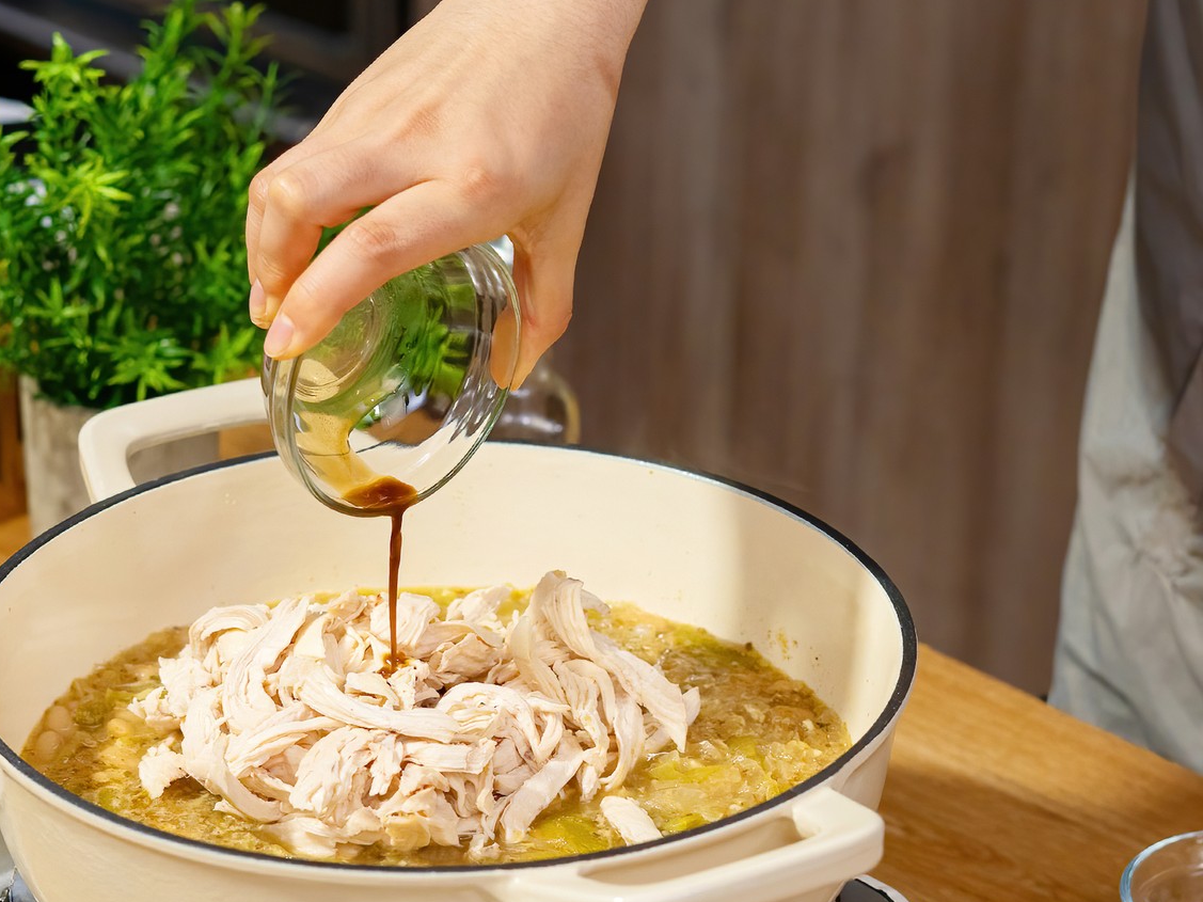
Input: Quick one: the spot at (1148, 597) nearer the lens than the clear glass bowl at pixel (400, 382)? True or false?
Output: false
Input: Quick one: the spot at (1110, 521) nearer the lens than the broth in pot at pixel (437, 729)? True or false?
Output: false
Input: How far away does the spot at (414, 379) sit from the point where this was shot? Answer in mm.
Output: 817 millimetres
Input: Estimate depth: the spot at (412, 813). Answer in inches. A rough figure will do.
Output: 30 inches
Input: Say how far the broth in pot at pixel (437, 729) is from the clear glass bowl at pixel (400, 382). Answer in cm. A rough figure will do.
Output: 11 centimetres
